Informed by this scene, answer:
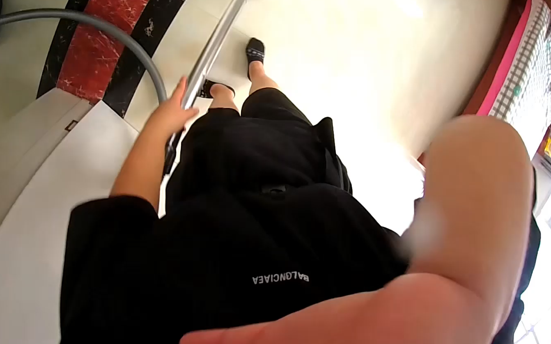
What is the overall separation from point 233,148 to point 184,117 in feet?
0.426

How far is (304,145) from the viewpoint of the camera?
49.5 centimetres

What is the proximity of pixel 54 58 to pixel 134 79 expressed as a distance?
0.468 m

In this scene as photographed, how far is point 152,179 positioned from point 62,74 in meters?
1.053

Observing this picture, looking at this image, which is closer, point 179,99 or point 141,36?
point 179,99

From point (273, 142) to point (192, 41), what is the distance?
2.538 feet

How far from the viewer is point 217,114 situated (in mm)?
529

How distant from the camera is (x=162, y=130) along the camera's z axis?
418 millimetres

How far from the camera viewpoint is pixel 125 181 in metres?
0.355

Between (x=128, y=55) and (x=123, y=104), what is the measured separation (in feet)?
0.830

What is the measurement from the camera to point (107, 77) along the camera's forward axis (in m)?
0.931

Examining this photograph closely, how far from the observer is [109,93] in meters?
0.999

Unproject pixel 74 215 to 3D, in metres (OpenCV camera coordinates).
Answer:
(-0.303, 0.070, 0.289)

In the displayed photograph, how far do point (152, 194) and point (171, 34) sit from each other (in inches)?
34.91

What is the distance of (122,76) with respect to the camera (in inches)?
37.70

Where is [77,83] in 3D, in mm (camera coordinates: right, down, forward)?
(-953, -440, 891)

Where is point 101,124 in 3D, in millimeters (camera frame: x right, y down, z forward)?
(-765, -215, 910)

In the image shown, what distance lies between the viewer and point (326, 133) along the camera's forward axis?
571 millimetres

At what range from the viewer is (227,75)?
107.4cm
